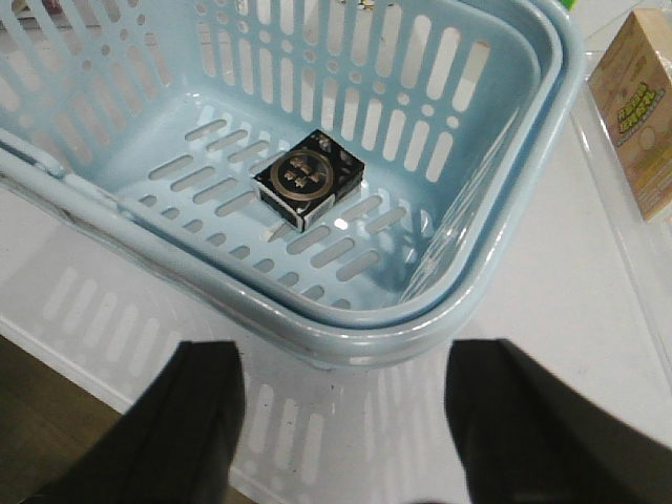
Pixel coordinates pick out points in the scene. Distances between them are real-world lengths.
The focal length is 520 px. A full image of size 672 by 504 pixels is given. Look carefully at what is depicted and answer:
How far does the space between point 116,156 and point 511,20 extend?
312mm

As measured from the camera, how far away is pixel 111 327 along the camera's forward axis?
373 mm

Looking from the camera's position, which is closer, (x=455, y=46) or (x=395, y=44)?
(x=455, y=46)

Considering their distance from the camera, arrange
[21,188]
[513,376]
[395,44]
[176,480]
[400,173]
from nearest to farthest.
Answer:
1. [176,480]
2. [513,376]
3. [21,188]
4. [395,44]
5. [400,173]

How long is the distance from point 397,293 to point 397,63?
0.535 ft

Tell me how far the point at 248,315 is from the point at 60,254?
273 millimetres

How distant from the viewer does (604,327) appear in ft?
1.278

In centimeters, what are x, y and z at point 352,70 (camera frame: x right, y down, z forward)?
(1.4, -11.9, 36.7)

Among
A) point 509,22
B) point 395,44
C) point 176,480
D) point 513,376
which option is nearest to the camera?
point 176,480

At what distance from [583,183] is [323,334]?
1.169ft

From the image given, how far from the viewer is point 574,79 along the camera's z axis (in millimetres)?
248

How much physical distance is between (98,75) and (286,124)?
148mm

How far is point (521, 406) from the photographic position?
0.091 metres

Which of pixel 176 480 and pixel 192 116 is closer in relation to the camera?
pixel 176 480

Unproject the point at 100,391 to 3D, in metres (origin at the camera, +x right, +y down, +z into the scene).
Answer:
(-0.158, 0.103, 0.354)

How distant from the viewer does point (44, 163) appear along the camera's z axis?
0.216 meters

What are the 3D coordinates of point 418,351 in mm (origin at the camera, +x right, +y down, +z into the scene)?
(32, 41, 193)

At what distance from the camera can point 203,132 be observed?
448 mm

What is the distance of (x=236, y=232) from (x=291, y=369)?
11.4 centimetres

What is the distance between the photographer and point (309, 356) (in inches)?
7.54

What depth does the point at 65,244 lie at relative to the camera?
0.401 m

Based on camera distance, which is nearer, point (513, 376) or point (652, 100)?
point (513, 376)

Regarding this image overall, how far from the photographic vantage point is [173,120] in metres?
0.452
